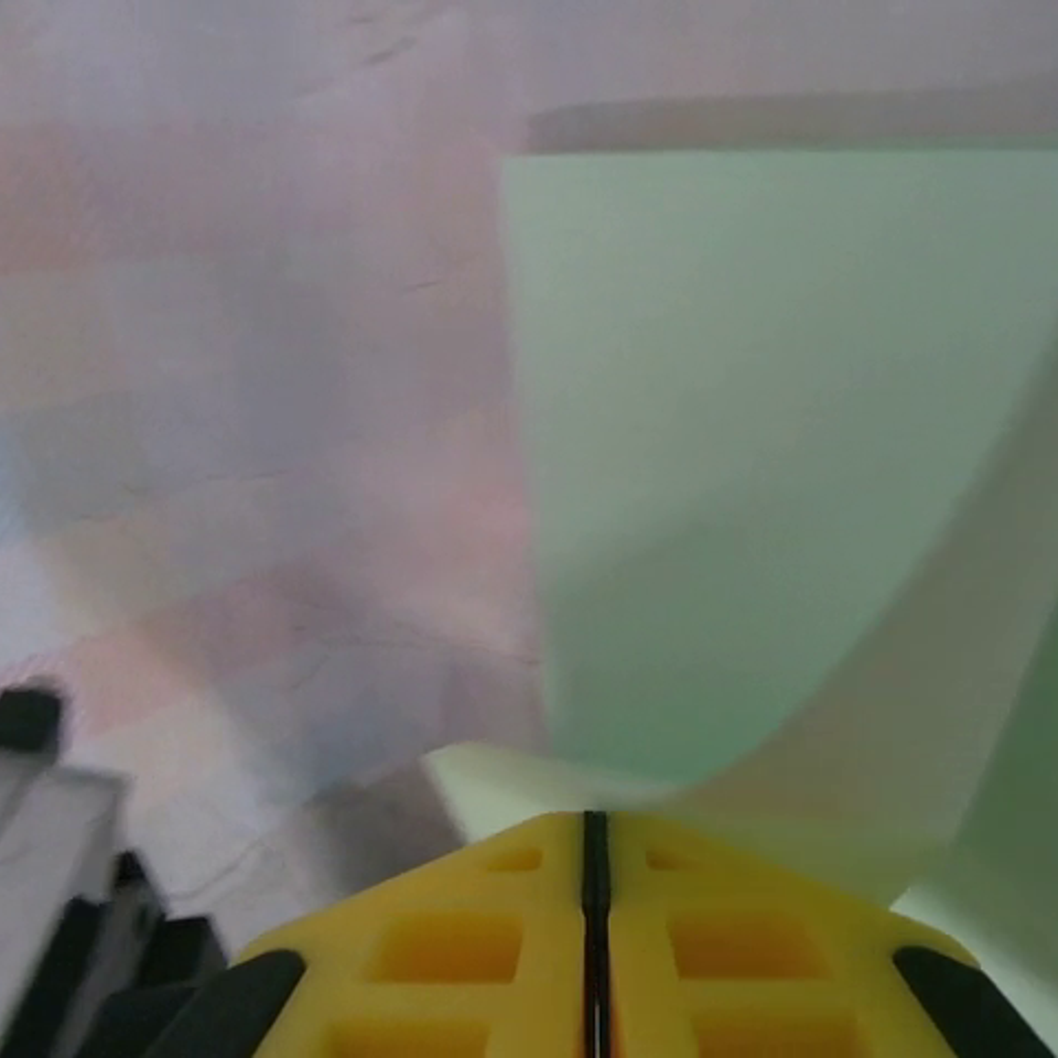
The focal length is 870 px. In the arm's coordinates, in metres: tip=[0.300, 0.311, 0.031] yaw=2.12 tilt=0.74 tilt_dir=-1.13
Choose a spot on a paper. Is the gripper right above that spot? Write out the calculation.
Paper: pixel (770, 441)
Going straight down, the gripper lands at: (706, 770)
Offset right in the picture ~ 0.007 m
Offset up in the picture ~ 0.044 m
Picture right, in the arm's axes = (cos(yaw), sin(yaw)) = (cos(2.12), sin(2.12)) = (-0.522, 0.853)
Picture up, in the arm's axes = (-sin(yaw), cos(yaw)) = (-0.853, -0.522)
Move = offset right * picture right + offset up * picture up = 0.007 * (-0.522, 0.853) + 0.044 * (-0.853, -0.522) = (-0.041, -0.017) m
Goal = tip + move = (0.300, 0.311) + (-0.041, -0.017) = (0.259, 0.294) m
Length of the move = sqrt((-0.041)**2 + (-0.017)**2) = 0.044 m
Lined up (within 0.02 m)? 0.044 >= 0.02, so no
